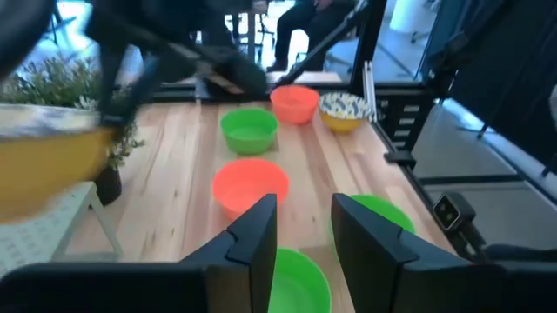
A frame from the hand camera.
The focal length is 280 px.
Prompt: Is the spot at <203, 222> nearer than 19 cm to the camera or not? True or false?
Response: false

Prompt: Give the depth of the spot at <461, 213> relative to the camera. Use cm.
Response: approximately 40.5 cm

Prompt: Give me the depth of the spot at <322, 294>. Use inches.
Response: approximately 12.8 in

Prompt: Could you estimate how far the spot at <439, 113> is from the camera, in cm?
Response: approximately 256.5 cm

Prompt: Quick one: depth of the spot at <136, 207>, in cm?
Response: approximately 44.9 cm

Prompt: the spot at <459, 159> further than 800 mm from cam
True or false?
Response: true

